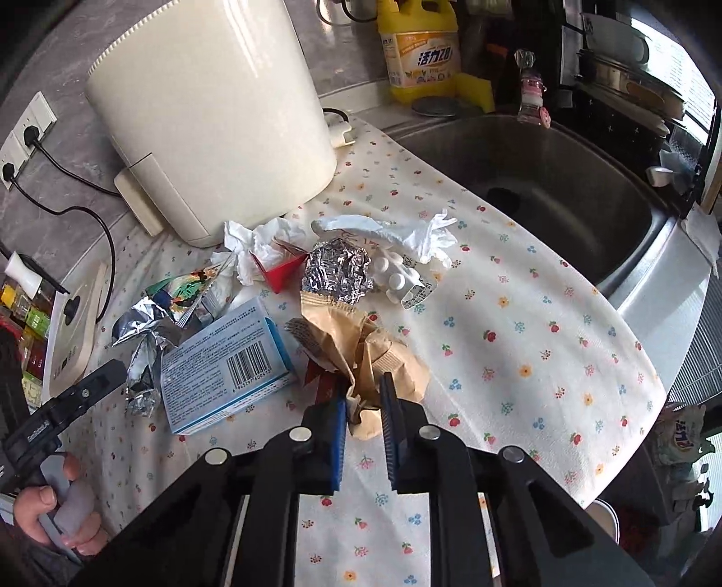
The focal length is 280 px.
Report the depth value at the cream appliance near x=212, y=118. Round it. About 6 inches.
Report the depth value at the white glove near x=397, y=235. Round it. About 5 inches.
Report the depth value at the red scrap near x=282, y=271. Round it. About 8 inches.
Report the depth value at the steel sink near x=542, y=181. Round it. About 15 inches.
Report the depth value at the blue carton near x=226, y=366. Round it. About 6 inches.
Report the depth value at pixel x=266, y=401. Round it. About 7 inches.
